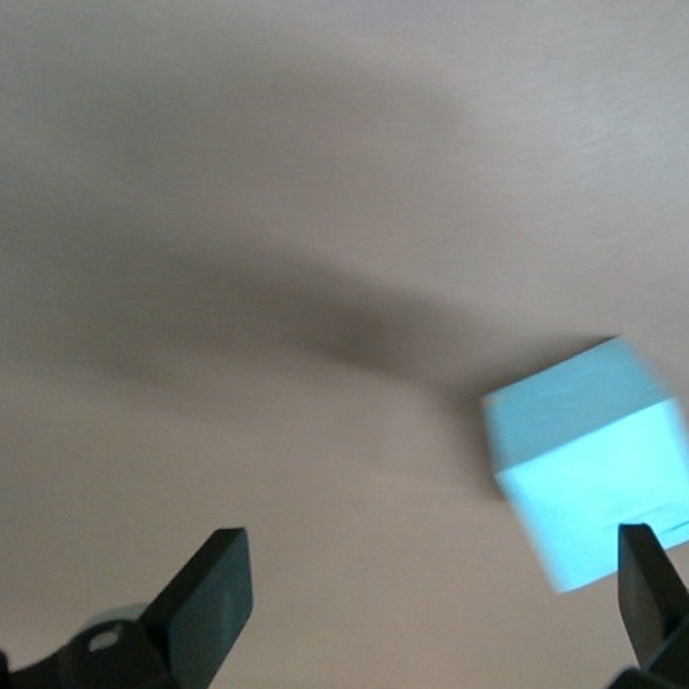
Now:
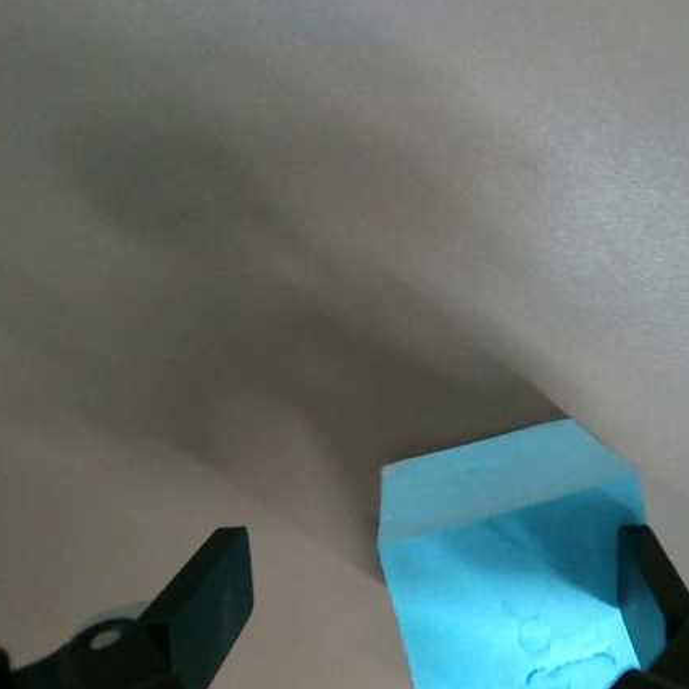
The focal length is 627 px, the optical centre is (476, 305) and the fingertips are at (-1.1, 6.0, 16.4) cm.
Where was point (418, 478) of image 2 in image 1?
[514, 406]
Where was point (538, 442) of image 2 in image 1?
[598, 365]
